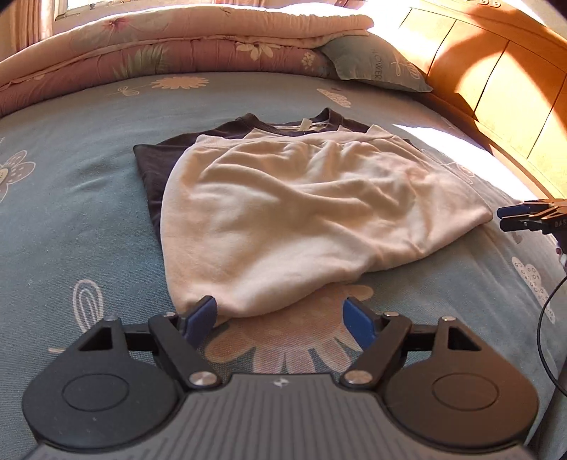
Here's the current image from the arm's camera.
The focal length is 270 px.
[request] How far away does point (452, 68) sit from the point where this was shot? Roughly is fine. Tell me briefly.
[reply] The image puts point (452, 68) at a depth of 68 cm.
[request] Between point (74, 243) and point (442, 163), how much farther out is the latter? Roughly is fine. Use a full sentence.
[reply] In this image, point (442, 163) is behind point (74, 243) by roughly 27 cm.
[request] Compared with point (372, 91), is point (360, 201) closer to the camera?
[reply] Yes.
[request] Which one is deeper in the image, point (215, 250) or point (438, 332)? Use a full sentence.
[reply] Between point (438, 332) and point (215, 250), the object deeper in the scene is point (215, 250).
